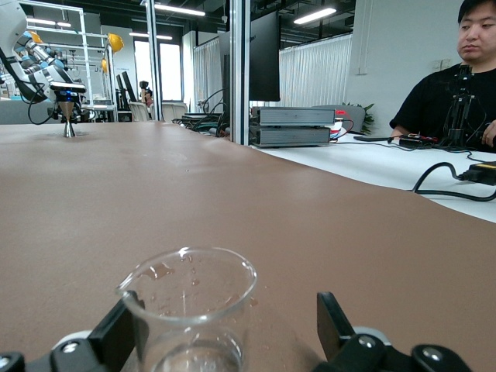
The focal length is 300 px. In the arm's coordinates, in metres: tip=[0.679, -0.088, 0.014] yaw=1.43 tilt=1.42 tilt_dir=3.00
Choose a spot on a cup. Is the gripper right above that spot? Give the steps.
Cup: pixel (187, 296)
Going straight down, the gripper lands at: (229, 309)
Error right in the image ≈ -0.025 m
Error up in the image ≈ 0.007 m
Image right, in the arm's axes = (cos(yaw), sin(yaw)) = (cos(1.43), sin(1.43)) = (0.140, 0.990)
Image up, in the arm's axes = (-sin(yaw), cos(yaw)) = (-0.990, 0.140)
Move = error right × image right + error up × image up = -0.025 × (0.140, 0.990) + 0.007 × (-0.990, 0.140) = (-0.010, -0.024) m
New position = tip + move = (0.679, -0.088) + (-0.010, -0.024) = (0.669, -0.112) m
Length of the move = √((-0.010)² + (-0.024)²) = 0.026 m
Lined up (within 0.02 m)? 0.026 ≥ 0.02, so no
